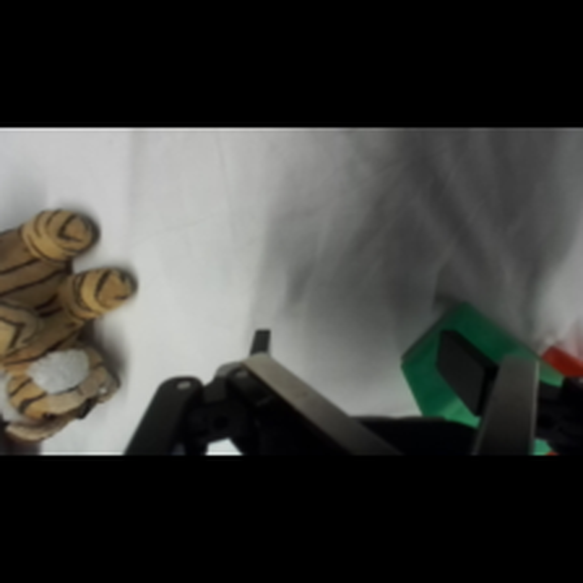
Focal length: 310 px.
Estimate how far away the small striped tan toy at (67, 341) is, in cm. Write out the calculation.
Actual span ≈ 13.7 cm
Endpoints: (67, 212), (67, 425)
Span in pixels = 425 - 212 = 213 px
Distance from the camera = focal length × actual span / span in pixels = 310 × 13.7 / 213 = 19.9 cm
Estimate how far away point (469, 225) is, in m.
0.179
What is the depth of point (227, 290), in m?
0.210
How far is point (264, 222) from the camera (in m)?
0.196
